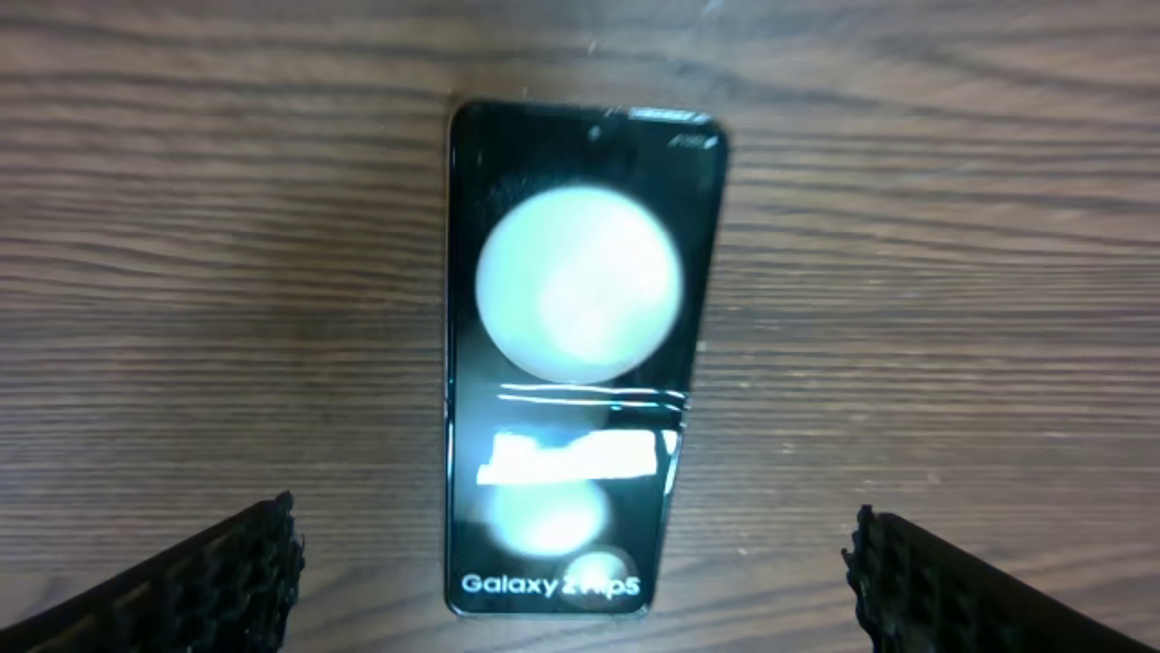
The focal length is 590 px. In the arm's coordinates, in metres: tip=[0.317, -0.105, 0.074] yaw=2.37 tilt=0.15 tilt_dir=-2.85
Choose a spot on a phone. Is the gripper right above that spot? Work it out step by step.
Phone: at (580, 363)
Spot straight below the gripper: (559, 360)
Gap right in the picture ≈ 0.006 m
Gap up in the picture ≈ -0.001 m
Picture right, in the arm's axes = (cos(yaw), sin(yaw)) = (cos(2.37), sin(2.37)) = (-0.717, 0.697)
Picture up, in the arm's axes = (-sin(yaw), cos(yaw)) = (-0.697, -0.717)
Move = gap right * picture right + gap up * picture up = 0.006 * (-0.717, 0.697) + (-0.001) * (-0.697, -0.717) = (-0.004, 0.005) m
Goal = tip + move = (0.317, -0.105) + (-0.004, 0.005) = (0.313, -0.100) m
Distance to move = sqrt((-0.004)^2 + 0.005^2) = 0.006 m
Lined up (within 0.02 m)? 0.006 < 0.02, so yes
